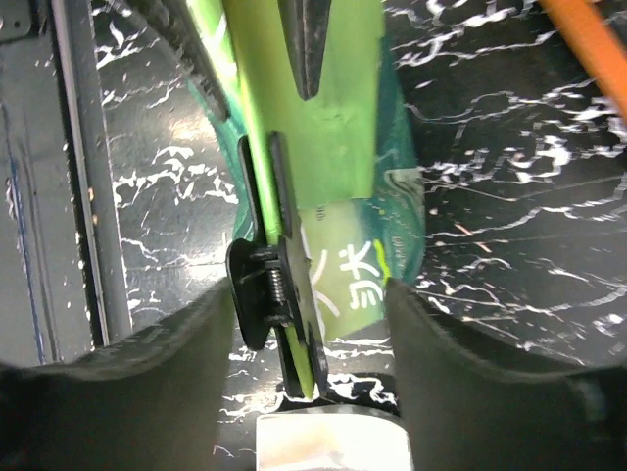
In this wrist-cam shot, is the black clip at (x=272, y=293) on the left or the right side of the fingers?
Left.
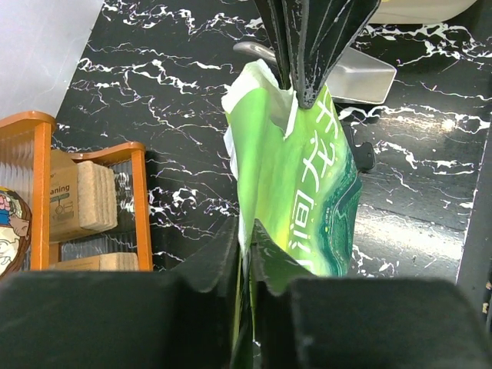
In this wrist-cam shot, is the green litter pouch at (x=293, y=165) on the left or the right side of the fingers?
Right.
